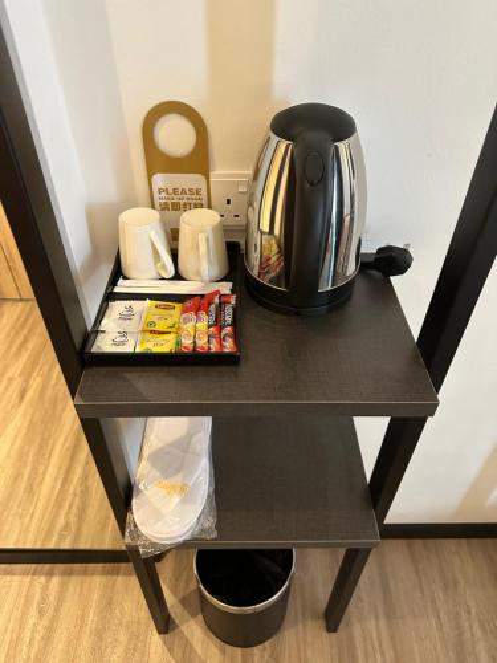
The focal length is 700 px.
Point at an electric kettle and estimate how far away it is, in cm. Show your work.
Location: (306, 210)
Opposite edges: (296, 310), (317, 104)
Size in the image = sqrt((317 - 296)^2 + (310 - 104)^2) = 207 px
True size ≈ 26.3 cm
Depth = focal length * true size / size in the image = 700 * 26.3 / 207 = 88.9 cm
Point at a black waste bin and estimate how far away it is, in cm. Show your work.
Location: (244, 593)
Opposite edges: (228, 643), (257, 550)
Size in the image = sqrt((257 - 228)^2 + (643 - 550)^2) = 97 px
True size ≈ 19.7 cm
Depth = focal length * true size / size in the image = 700 * 19.7 / 97 = 142.2 cm
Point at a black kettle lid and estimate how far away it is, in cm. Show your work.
Location: (313, 121)
Opposite edges: (272, 121), (354, 122)
Size in the image = sqrt((354 - 272)^2 + (122 - 121)^2) = 82 px
True size ≈ 10.1 cm
Depth = focal length * true size / size in the image = 700 * 10.1 / 82 = 86.2 cm
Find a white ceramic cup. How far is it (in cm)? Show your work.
Location: (143, 244)
Opposite edges: (134, 207), (153, 277)
Size in the image = sqrt((153 - 134)^2 + (277 - 207)^2) = 73 px
True size ≈ 10.2 cm
Depth = focal length * true size / size in the image = 700 * 10.2 / 73 = 97.8 cm
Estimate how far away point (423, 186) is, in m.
1.007
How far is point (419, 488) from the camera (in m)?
1.559
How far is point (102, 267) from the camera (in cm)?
110.1
